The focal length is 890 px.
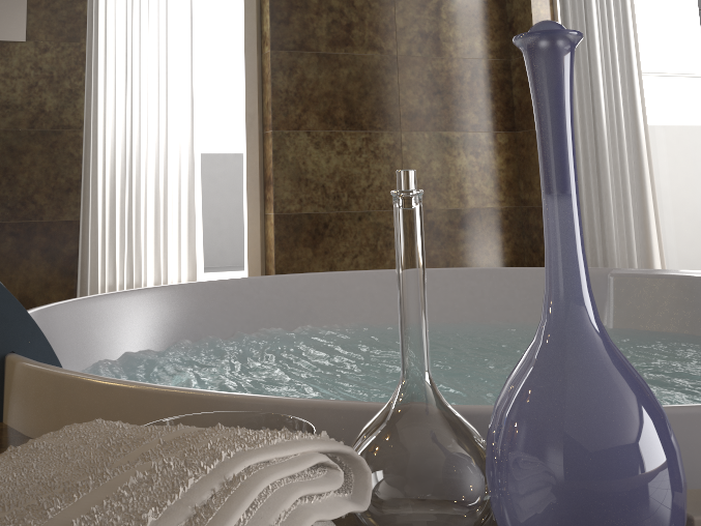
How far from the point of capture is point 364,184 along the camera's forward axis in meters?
4.09

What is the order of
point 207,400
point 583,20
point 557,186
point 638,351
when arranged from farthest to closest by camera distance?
1. point 583,20
2. point 638,351
3. point 207,400
4. point 557,186

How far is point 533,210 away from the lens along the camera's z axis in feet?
14.3

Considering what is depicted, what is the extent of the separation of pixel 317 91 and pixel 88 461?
3.41 m

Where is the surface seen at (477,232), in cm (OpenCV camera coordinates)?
(60, -15, 435)

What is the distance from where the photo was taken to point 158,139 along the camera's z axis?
364 centimetres

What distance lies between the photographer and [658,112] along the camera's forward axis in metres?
4.23

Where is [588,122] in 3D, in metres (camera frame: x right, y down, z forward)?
(1.01, -0.59, 3.86)

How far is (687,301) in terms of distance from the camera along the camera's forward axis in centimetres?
227

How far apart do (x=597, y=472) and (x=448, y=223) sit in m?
3.66

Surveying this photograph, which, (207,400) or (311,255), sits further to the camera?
(311,255)

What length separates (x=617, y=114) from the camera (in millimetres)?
3707

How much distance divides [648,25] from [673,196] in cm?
80

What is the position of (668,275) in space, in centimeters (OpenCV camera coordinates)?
(77, 2, 231)

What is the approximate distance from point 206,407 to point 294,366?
915 millimetres

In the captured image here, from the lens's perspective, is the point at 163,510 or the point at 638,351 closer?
the point at 163,510

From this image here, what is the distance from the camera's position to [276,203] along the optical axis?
12.9 ft

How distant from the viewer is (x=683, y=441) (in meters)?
0.89

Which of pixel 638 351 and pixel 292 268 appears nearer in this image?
pixel 638 351

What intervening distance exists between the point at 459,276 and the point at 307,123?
62.1 inches

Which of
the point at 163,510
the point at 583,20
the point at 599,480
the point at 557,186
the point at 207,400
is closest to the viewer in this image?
the point at 163,510

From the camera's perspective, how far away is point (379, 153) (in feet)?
13.5

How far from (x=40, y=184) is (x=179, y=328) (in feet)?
5.18
